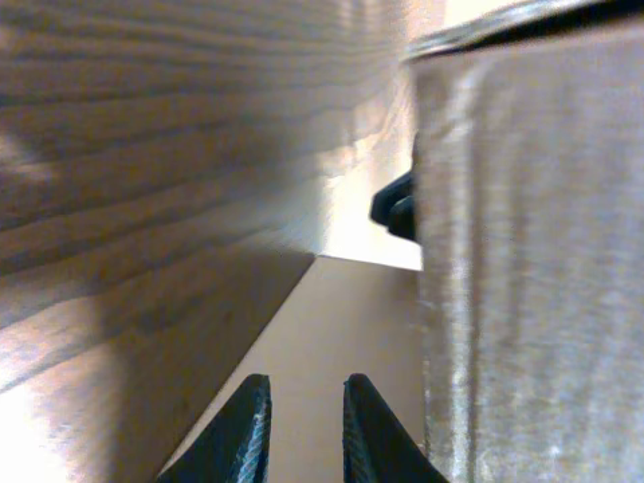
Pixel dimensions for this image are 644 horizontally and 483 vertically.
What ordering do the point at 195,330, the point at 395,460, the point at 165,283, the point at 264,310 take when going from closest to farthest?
the point at 395,460, the point at 165,283, the point at 195,330, the point at 264,310

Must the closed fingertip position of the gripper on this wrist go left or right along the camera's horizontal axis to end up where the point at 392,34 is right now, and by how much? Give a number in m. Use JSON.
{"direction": "right", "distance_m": 0.073}

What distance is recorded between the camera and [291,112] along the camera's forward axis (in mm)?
224

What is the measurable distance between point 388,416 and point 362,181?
33.2 centimetres

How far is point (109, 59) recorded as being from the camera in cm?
10.9

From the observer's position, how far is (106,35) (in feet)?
0.352

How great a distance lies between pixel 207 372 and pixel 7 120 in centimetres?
12.2

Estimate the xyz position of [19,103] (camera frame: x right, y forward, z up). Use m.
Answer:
(-0.064, 0.089, 0.029)

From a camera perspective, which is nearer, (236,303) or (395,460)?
(395,460)

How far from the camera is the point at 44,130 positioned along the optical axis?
0.312ft

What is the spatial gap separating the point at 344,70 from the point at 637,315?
9.83 inches

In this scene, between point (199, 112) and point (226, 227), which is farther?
point (226, 227)

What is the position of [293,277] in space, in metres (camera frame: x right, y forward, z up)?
(-0.017, 0.258, -0.021)

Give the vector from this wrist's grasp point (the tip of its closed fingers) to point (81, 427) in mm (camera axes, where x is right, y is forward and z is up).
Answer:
(-62, 22, -17)

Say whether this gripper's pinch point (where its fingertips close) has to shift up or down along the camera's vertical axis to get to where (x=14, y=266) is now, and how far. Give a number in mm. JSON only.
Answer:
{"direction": "up", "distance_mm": 29}

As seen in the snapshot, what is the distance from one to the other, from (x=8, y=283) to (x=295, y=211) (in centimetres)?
16.8

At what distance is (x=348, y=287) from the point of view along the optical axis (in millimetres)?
253

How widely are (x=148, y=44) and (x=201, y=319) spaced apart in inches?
3.89

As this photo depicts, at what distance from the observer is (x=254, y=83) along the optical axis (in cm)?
18.3

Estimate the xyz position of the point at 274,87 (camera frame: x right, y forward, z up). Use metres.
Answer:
(-0.022, 0.202, 0.071)

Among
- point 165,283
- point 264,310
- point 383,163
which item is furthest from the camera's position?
point 383,163

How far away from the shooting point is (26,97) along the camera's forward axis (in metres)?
0.090

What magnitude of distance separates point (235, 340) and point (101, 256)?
9.4 centimetres

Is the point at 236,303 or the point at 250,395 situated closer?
the point at 250,395

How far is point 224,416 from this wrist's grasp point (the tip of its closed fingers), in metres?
0.025

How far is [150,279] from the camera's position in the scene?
0.450ft

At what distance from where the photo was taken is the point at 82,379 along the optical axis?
115mm
